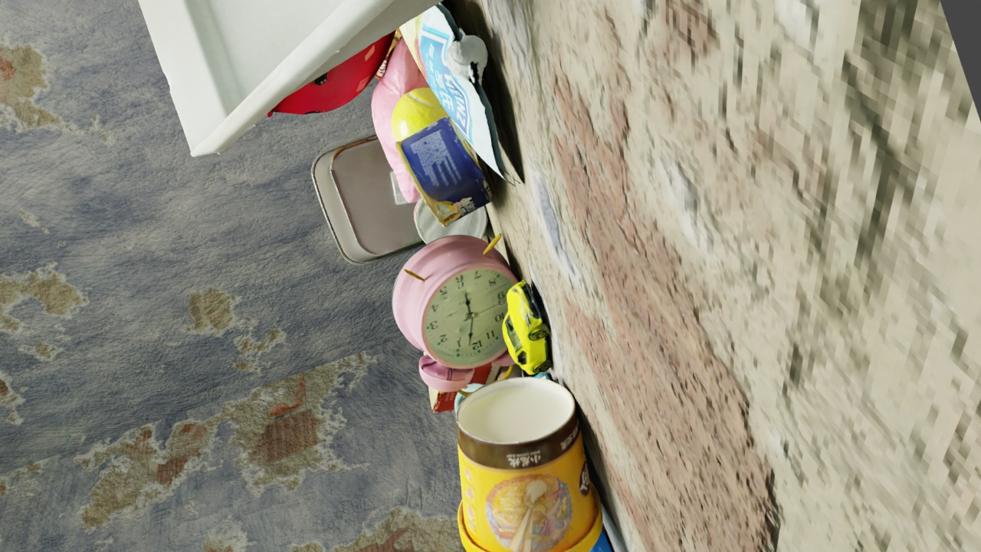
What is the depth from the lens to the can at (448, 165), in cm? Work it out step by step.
Edges: (421, 128), (467, 214)
True size across the view ~ 8.0 cm
Size in pixels = sqrt((467 - 421)**2 + (214 - 128)**2) = 98 px
Focal length ~ 700 px
Distance = focal length * true size / size in pixels = 700 * 8.0 / 98 = 57.1 cm
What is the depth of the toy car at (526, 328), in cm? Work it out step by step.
Edges: (512, 285), (541, 372)
True size across the view ~ 7.6 cm
Size in pixels = sqrt((541 - 512)**2 + (372 - 285)**2) = 92 px
Distance = focal length * true size / size in pixels = 700 * 7.6 / 92 = 57.8 cm
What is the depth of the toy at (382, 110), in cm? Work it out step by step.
Edges: (406, 45), (397, 183)
True size across the view ~ 15.7 cm
Size in pixels = sqrt((406 - 397)**2 + (183 - 45)**2) = 138 px
Distance = focal length * true size / size in pixels = 700 * 15.7 / 138 = 79.6 cm
